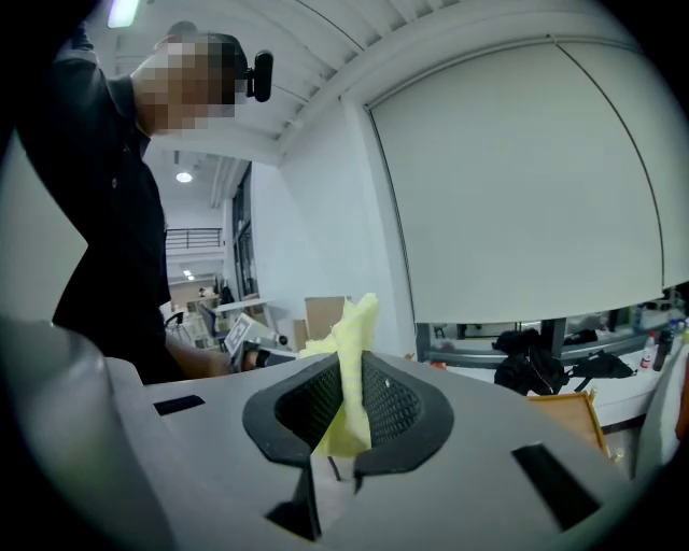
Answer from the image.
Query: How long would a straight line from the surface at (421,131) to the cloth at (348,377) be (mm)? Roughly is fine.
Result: Approximately 1364 millimeters.
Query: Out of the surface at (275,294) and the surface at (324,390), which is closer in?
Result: The surface at (324,390).
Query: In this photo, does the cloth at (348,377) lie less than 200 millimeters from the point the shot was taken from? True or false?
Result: True.
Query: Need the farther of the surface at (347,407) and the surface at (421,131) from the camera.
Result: The surface at (421,131).
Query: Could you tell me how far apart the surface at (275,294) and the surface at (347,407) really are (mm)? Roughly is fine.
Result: Approximately 2210 millimeters.
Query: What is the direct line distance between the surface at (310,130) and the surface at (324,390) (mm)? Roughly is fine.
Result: Approximately 1997 millimeters.
